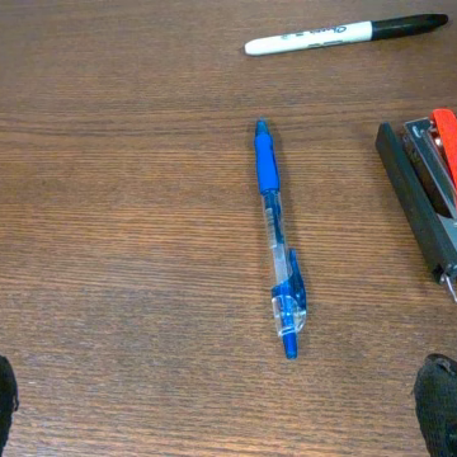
Q1. Tell me how to nudge the arm so it's aiming right at the marker located at (367, 31). Roughly is fine.
A1. Right 4 inches, up 3 inches.

Q2. Tell me how to nudge the arm so it's aiming right at the stapler located at (432, 165). Roughly is fine.
A2. Right 4 inches, up 0 inches.

Q3. is the blue pen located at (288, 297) more right than the gripper fingers
True or false?
A3. True.

Q4. Distance the end effector must still advance to draw even with the marker located at (367, 31)? Roughly is fine.
A4. 9 inches.

